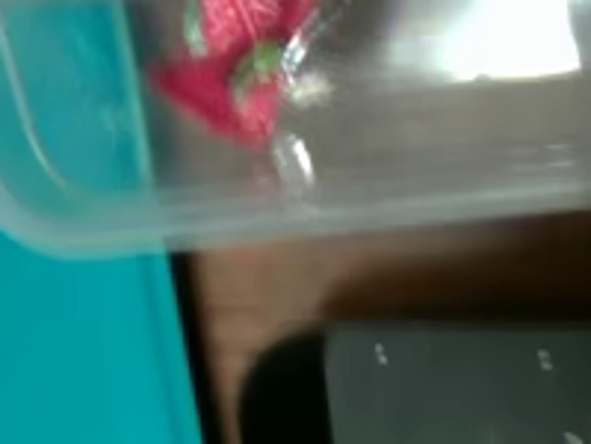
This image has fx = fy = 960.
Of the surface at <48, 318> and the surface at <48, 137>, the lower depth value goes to the surface at <48, 137>.
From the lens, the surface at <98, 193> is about 17.7 centimeters away.
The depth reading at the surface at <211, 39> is 20.7 centimeters.
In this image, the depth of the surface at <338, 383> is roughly 27.2 centimeters.
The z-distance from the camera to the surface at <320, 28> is 25.1 centimeters.
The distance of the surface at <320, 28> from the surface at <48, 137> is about 9.3 centimeters.
